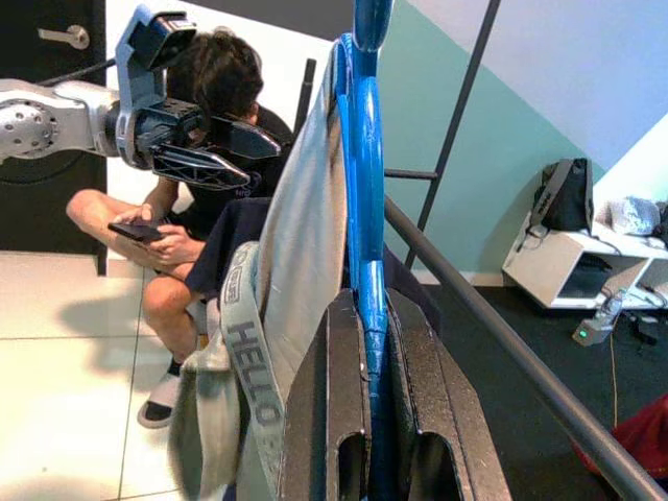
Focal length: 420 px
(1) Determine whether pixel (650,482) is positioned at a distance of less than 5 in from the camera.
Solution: no
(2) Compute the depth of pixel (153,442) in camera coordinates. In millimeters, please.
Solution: roughly 1046 mm
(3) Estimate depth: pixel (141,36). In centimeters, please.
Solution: roughly 30.4 cm
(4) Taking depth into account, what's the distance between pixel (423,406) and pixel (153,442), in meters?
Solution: roughly 1.178 m
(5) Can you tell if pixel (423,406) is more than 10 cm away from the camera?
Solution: no
